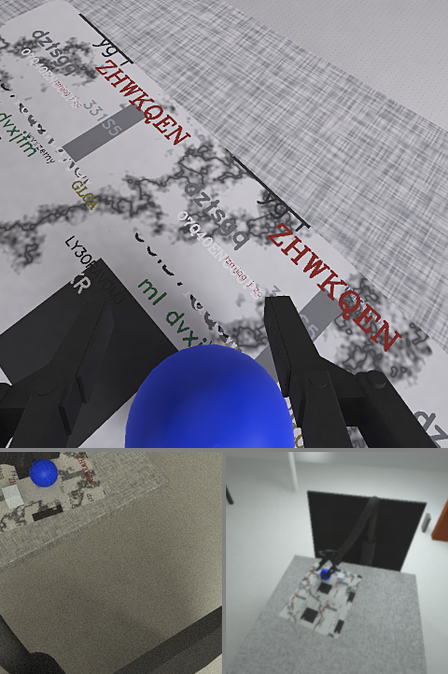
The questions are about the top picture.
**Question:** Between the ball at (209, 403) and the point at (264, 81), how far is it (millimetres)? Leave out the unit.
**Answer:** 227

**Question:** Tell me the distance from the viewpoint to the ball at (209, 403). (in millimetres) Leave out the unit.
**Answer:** 114

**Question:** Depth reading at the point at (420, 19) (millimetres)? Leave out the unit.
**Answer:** 1395

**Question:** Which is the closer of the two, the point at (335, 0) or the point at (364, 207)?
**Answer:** point at (364, 207)

